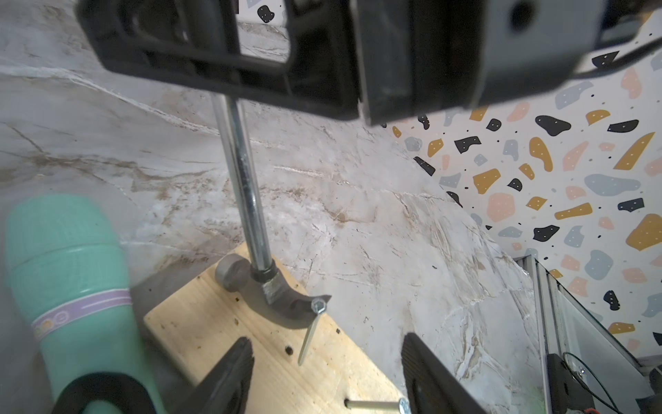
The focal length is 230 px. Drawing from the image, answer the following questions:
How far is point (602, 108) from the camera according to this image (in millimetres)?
354

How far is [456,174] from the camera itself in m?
0.50

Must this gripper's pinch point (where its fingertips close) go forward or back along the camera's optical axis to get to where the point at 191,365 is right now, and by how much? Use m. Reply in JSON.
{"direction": "forward", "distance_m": 0.024}

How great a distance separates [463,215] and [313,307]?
0.42 metres

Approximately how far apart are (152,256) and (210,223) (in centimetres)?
4.7

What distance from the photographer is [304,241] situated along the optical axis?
23.9 cm

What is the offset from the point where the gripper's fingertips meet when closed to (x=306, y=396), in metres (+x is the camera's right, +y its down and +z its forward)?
(-0.012, 0.049, 0.041)

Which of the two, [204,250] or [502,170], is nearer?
[204,250]

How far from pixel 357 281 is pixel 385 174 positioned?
201 millimetres

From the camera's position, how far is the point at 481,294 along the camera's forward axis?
336 mm

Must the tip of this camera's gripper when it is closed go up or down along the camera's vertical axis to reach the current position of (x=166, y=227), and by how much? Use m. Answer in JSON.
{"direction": "up", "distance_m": 0.041}

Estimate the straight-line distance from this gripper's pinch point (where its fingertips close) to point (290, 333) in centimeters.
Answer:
6.2

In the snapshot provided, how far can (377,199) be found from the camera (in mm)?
337

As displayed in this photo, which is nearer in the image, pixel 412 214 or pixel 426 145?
pixel 412 214

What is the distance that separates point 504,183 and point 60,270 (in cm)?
59.6

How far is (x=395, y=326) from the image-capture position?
238 millimetres

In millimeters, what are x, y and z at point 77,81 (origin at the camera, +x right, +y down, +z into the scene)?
(-229, -115, 212)

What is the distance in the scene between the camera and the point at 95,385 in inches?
3.95

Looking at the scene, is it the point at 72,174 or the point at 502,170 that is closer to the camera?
the point at 72,174

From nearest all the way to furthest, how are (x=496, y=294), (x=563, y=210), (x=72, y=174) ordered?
(x=72, y=174)
(x=496, y=294)
(x=563, y=210)

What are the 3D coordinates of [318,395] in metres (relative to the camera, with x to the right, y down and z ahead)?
(-0.005, 0.101, 0.139)

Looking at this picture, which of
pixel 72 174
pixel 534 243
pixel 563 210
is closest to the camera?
pixel 72 174

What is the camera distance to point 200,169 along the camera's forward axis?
0.22 meters

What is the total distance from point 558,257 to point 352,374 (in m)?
0.53

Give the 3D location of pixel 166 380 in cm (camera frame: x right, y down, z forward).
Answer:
(-9.7, 9.3, 13.9)

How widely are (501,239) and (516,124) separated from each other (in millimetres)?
222

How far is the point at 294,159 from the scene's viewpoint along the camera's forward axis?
0.975 ft
